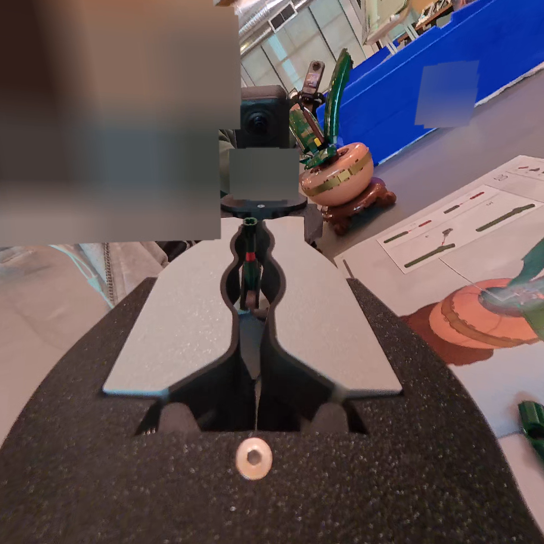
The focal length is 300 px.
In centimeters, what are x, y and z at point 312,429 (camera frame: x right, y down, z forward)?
(0.7, 2.9, 5.9)

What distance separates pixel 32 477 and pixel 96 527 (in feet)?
0.056

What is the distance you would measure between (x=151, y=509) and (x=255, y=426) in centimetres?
15.7

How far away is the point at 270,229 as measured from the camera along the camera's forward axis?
0.117 metres

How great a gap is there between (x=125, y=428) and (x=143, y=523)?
1.7 cm

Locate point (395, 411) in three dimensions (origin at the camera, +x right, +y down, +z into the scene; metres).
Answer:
(0.024, 0.027, 0.063)

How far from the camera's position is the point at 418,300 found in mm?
199

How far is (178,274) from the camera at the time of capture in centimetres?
9.4

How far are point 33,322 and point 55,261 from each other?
4.6 cm

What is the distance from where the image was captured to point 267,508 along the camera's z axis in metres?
0.047

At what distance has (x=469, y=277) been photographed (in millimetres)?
191

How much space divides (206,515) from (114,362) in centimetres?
3.7

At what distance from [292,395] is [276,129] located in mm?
209

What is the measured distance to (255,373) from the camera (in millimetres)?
235

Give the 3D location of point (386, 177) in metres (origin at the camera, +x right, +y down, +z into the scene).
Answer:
(0.151, -0.128, 0.400)

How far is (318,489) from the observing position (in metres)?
0.049

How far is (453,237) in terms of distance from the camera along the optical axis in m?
0.229

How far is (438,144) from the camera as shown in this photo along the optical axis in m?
0.384
